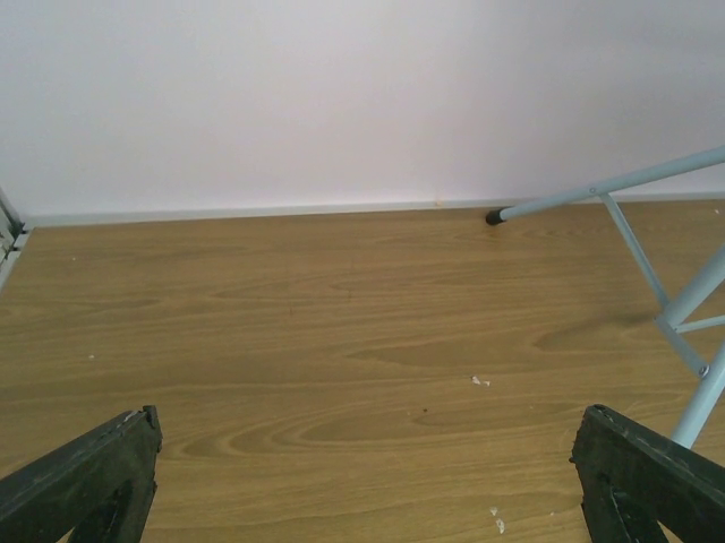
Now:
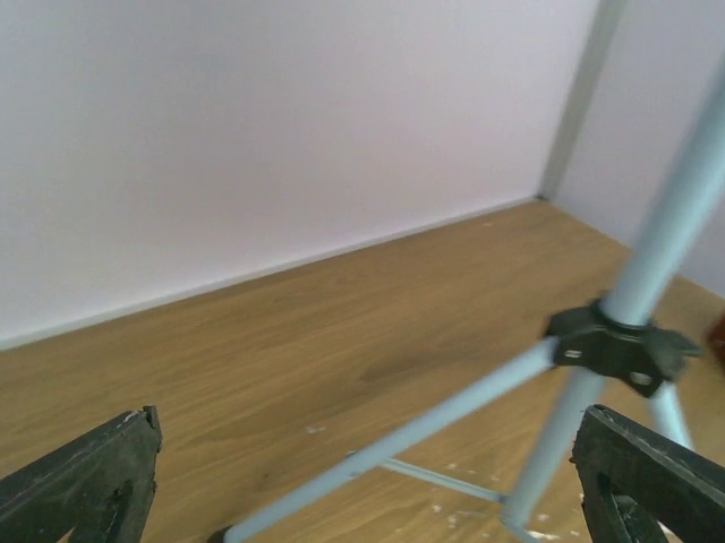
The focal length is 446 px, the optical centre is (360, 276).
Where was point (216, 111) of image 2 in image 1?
[461, 17]
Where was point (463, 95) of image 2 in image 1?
out of view
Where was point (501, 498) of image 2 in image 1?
hidden
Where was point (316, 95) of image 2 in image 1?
[575, 15]
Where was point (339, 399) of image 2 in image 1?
[510, 359]
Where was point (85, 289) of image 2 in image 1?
[285, 179]
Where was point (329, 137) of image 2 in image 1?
[569, 69]
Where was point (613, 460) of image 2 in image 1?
on the gripper
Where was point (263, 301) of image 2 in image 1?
[445, 234]
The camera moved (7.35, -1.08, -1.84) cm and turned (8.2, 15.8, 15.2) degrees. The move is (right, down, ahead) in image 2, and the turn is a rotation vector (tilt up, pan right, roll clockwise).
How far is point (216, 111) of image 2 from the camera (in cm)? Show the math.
Match in image 1: (461, 17)
Lens distortion: small
With the camera's turn undone = (461, 17) rotated by (-8.2, -15.8, -15.2) degrees = (277, 97)
Parallax in x = 277 - 216 = 61 px
Pixels from centre = 277 - 360 = -83 px
Depth = (focal length * move right - pixels from centre * move ahead) / parallax = (446 * 7.35 - (-83) * (-1.84)) / 61 = (3278.1 - 152.72) / 61 = 3125.38 / 61 = 51.2 cm
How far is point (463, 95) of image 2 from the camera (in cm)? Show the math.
Match in image 1: out of view, so can't triangulate
Depth by eye ≈ 68.3 cm
